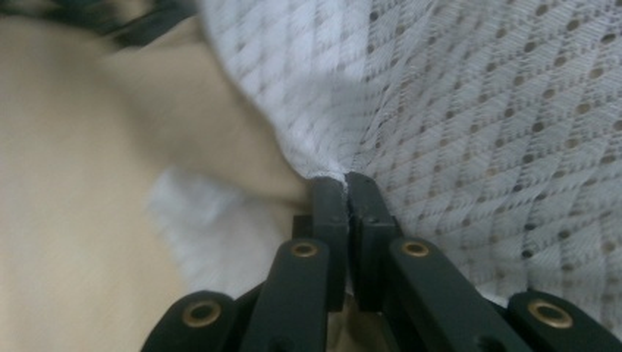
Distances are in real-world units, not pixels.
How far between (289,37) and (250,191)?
5.1 cm

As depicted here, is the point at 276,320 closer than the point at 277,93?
Yes

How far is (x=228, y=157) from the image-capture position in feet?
0.353

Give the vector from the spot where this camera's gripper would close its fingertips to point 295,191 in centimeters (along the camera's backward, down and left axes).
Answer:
(-0.1, -0.1, 1.4)

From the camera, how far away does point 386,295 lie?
74mm

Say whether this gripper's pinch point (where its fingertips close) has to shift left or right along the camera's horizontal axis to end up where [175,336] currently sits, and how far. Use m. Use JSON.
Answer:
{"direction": "left", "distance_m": 0.030}

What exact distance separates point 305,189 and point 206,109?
0.043 metres

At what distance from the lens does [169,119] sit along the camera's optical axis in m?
0.105

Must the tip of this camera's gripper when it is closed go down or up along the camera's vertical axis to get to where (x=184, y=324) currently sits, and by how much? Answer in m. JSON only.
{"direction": "down", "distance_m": 0.018}

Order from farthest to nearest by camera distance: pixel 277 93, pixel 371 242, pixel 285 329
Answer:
pixel 277 93
pixel 371 242
pixel 285 329

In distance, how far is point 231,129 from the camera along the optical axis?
107mm

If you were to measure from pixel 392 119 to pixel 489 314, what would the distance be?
58 mm

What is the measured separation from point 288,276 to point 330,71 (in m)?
0.060

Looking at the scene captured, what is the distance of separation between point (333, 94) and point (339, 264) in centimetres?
5.0

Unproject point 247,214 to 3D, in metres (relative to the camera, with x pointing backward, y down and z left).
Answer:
(-0.113, 0.014, 0.022)

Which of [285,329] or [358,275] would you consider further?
[358,275]

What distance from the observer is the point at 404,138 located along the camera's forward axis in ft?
0.306

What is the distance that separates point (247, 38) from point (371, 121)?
0.146 ft

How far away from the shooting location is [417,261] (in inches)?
2.50

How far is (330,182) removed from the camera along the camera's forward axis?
9.8 centimetres

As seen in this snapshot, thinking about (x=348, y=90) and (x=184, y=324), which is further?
(x=348, y=90)

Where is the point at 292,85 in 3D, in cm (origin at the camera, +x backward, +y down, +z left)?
(-9.6, -2.7, 0.5)

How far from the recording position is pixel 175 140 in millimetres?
107

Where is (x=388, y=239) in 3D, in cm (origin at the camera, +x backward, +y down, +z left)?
(-7.7, 1.5, -1.9)

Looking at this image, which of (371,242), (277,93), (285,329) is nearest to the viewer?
(285,329)

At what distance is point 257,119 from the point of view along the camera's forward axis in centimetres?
10.8

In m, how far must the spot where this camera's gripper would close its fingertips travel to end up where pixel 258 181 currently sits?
0.027
